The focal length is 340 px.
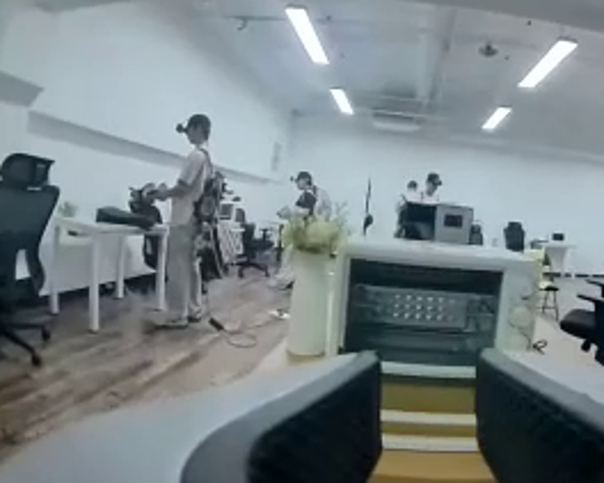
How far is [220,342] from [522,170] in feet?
15.640

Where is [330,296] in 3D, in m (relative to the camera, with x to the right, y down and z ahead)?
(0.059, 0.120, 0.768)

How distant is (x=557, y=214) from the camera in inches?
174.28

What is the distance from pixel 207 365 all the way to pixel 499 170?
4705 mm

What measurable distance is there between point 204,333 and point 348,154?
11.608 ft

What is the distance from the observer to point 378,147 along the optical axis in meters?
5.312

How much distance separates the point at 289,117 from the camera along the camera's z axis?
225.51 inches

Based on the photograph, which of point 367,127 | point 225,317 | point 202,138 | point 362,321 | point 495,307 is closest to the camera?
point 495,307

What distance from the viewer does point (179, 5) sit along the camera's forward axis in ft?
11.516

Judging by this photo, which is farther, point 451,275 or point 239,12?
point 239,12

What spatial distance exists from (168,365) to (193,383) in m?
0.280

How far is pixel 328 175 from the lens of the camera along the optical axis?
18.397 ft

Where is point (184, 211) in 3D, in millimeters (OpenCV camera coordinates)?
(-992, -232, 3042)

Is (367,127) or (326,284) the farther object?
(367,127)

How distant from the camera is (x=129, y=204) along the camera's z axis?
3.710 metres

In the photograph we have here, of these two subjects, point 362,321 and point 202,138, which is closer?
point 362,321

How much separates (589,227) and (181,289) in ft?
18.701

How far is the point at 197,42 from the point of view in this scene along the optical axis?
401.5cm

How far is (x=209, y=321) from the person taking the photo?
3457mm

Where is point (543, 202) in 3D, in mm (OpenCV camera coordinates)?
(3732, -541, 4488)

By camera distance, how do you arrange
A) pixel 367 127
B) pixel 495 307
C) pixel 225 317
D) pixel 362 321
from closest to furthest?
1. pixel 495 307
2. pixel 362 321
3. pixel 225 317
4. pixel 367 127

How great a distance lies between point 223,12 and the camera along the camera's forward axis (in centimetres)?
377.1

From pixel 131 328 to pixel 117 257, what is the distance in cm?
94.2
